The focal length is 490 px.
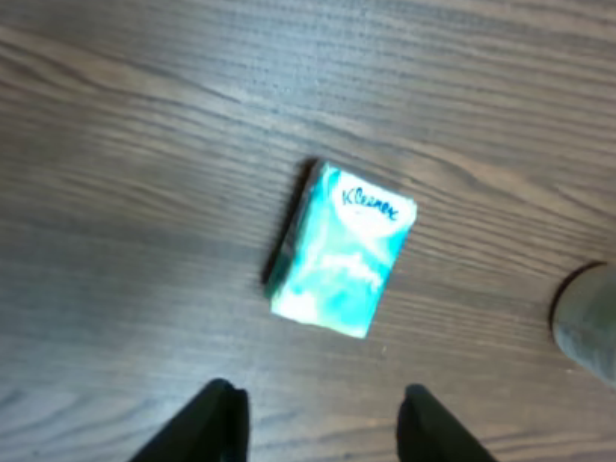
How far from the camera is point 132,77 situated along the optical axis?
0.216 metres

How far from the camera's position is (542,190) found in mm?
285

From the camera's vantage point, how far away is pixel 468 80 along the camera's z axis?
25.5cm

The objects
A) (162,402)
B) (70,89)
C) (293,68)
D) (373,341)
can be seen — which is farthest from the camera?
(373,341)

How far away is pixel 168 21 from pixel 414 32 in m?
0.117

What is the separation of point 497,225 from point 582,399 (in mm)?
160

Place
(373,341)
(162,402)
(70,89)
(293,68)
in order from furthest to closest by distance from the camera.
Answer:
(373,341), (162,402), (293,68), (70,89)

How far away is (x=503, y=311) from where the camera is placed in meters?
0.302

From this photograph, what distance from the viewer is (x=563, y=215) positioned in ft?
0.964

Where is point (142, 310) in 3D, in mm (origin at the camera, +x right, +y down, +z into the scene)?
(-82, 39, 245)

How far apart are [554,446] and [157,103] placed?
34.9cm

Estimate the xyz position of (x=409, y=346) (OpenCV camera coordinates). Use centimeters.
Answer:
(6.1, 6.9, 29.2)

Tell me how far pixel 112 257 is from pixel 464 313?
0.201 metres

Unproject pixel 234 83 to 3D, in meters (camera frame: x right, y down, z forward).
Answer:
(-0.034, -0.068, 0.227)

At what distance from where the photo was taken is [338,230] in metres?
0.227

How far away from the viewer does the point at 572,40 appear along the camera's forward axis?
264 millimetres

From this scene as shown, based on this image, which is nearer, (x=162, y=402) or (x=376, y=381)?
(x=162, y=402)

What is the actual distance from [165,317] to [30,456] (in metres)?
0.099

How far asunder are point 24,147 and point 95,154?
28mm

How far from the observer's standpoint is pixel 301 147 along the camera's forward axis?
0.243m

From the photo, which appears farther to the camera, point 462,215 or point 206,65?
point 462,215

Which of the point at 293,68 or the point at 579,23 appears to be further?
the point at 579,23

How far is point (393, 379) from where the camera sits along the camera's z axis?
0.295m
